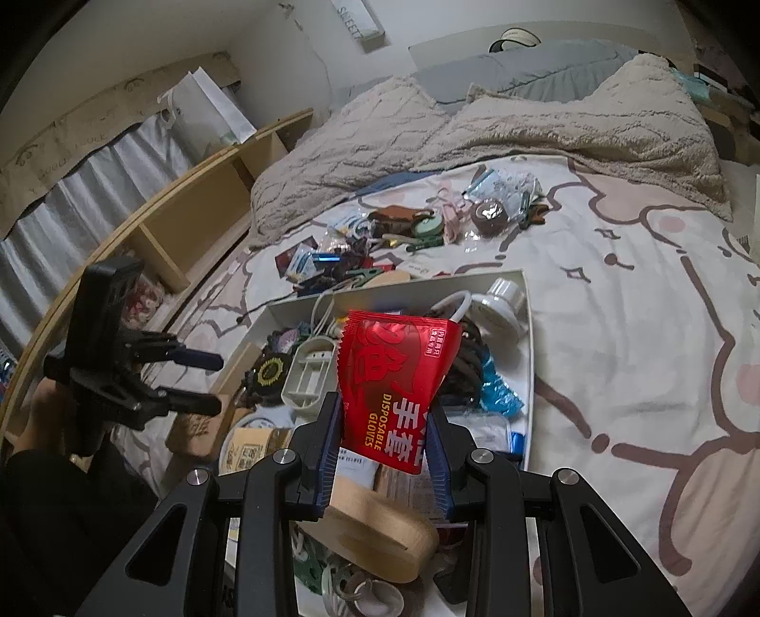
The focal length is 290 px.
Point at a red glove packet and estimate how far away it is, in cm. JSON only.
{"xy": [394, 360], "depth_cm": 11.4}
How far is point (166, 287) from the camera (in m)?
0.73
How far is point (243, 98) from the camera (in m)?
1.11
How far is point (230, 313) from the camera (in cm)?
49.0
